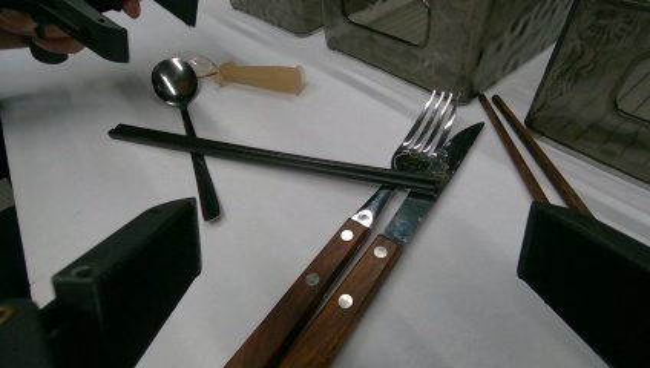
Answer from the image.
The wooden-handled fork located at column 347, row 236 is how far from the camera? approximately 0.157 meters
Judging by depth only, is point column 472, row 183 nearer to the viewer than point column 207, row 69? yes
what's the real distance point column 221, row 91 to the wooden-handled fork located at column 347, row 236 approximately 0.186 meters
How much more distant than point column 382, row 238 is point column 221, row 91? approximately 0.124 meters
